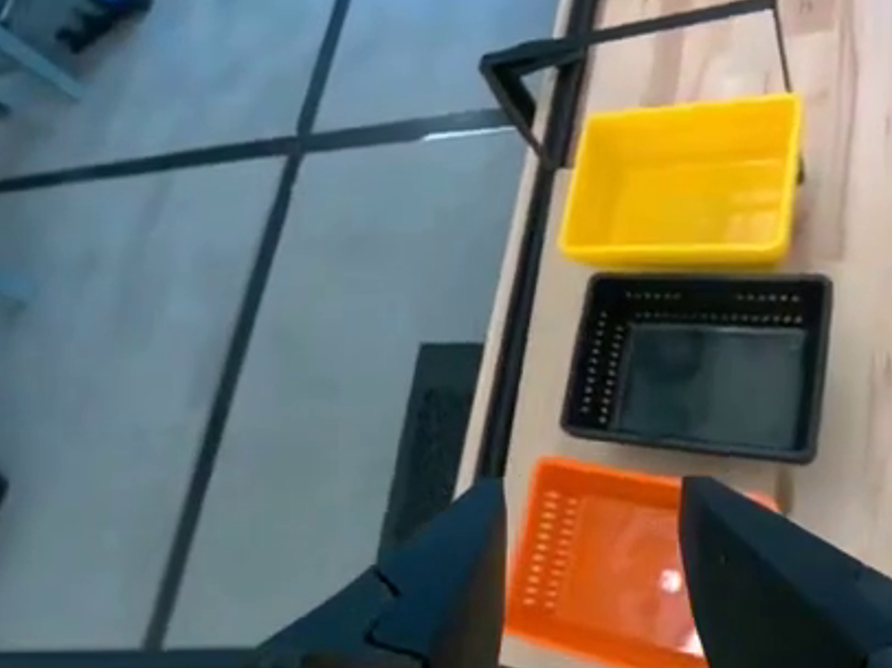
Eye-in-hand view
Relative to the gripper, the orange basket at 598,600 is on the right.
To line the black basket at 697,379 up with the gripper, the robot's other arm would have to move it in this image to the left.
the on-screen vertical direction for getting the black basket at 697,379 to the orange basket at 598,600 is down
